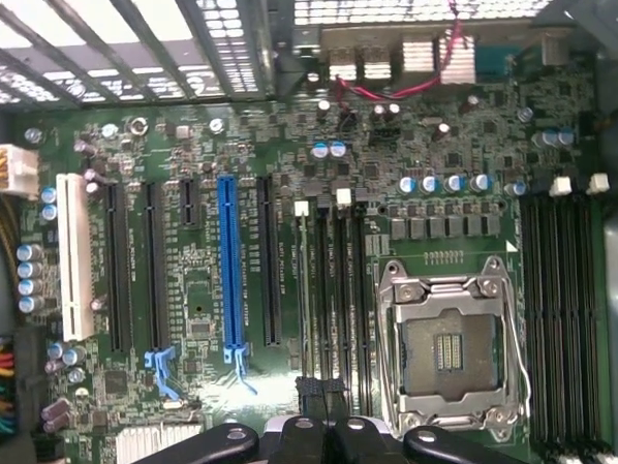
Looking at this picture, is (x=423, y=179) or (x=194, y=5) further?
(x=423, y=179)

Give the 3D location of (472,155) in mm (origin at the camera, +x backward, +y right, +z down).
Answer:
(-228, 91, -42)

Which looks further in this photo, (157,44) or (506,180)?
(506,180)

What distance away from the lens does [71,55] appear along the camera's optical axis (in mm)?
164

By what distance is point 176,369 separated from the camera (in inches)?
8.63

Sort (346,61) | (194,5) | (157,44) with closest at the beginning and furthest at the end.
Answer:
1. (194,5)
2. (157,44)
3. (346,61)

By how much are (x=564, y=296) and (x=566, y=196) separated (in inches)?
2.14

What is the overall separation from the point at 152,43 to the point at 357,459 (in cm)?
15.9

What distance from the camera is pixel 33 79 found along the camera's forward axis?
0.596 feet

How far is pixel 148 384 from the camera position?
21.8 cm

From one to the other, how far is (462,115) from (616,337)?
150 millimetres

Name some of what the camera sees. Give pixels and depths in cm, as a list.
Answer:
- empty CPU socket (447, 348): 22.2 cm

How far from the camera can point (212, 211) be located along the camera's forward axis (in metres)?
0.22

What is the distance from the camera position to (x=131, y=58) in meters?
0.17

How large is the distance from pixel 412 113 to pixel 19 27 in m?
0.18

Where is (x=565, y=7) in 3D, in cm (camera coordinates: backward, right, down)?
(-18.5, 11.5, -10.1)

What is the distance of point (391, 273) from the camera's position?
0.734 ft

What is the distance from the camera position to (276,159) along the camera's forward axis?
0.22 metres
